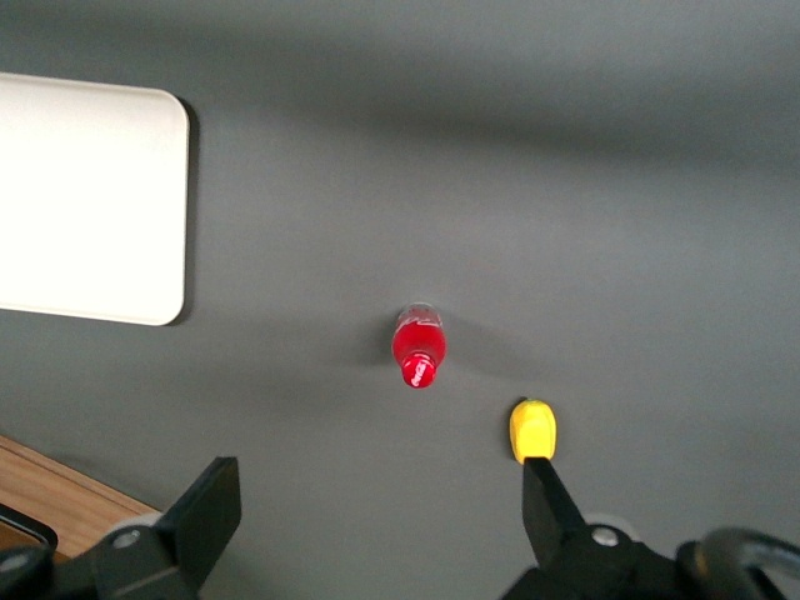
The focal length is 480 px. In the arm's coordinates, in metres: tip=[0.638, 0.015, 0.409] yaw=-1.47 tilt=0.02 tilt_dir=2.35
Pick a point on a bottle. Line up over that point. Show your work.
Bottle: at (418, 344)
Spot straight below the gripper: (405, 295)
Error right in the picture ≈ 0.014 m
Error up in the picture ≈ -0.023 m
Picture right, in the arm's axes = (cos(yaw), sin(yaw)) = (cos(-1.47), sin(-1.47)) = (0.101, -0.995)
Picture up, in the arm's axes = (-sin(yaw), cos(yaw)) = (0.995, 0.101)
Move = error right * picture right + error up * picture up = 0.014 * (0.101, -0.995) + (-0.023) * (0.995, 0.101) = (-0.021, -0.016) m
Target = tip + move = (0.638, 0.015) + (-0.021, -0.016) = (0.617, -0.001) m
Distance to move = sqrt((-0.021)^2 + (-0.016)^2) = 0.026 m
Lined up before the move (within 0.02 m)? 0.026 >= 0.02, so no
